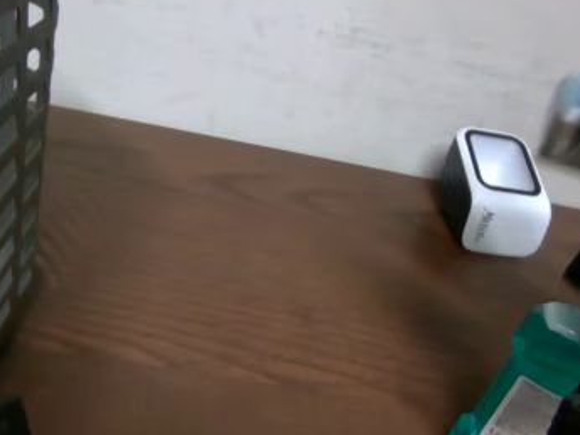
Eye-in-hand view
In centimeters, what is the displacement from the camera's optical center to the white barcode scanner? Use the axes x forward, y left, z up. -> [52.9, -20.4, 2.3]
